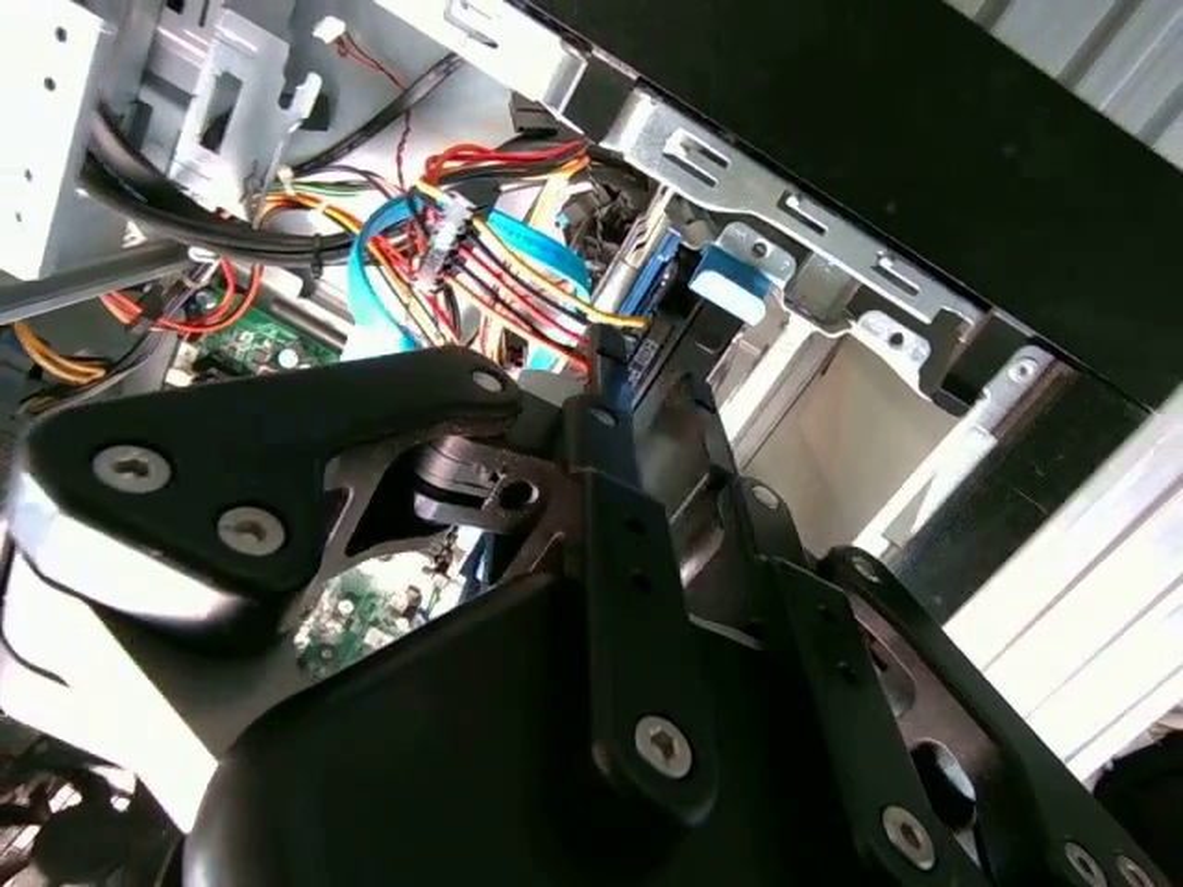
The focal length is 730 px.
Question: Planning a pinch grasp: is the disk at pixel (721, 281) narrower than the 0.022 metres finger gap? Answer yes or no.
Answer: Yes

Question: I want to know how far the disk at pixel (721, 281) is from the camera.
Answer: 0.15 metres

